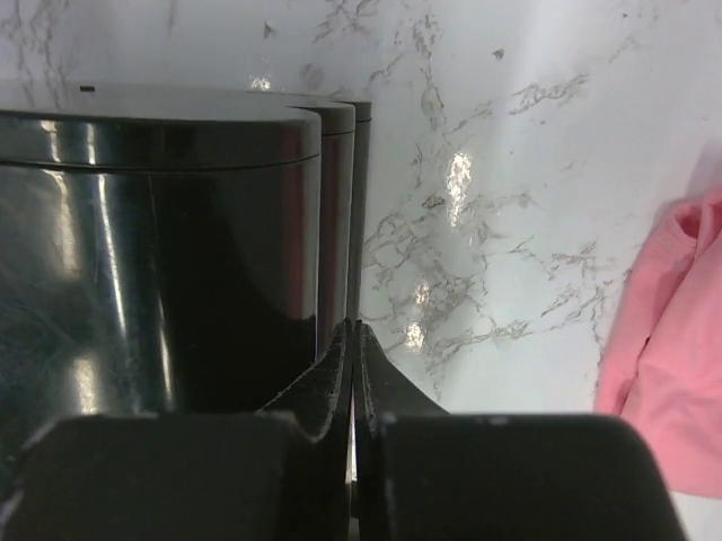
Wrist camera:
| the point at (x=633, y=134) distance from lens | 22.7 centimeters |
| farther item, the point at (x=226, y=472) vs the point at (x=598, y=126) | the point at (x=598, y=126) |
| the point at (x=102, y=349) depth value | 11.1 centimeters |
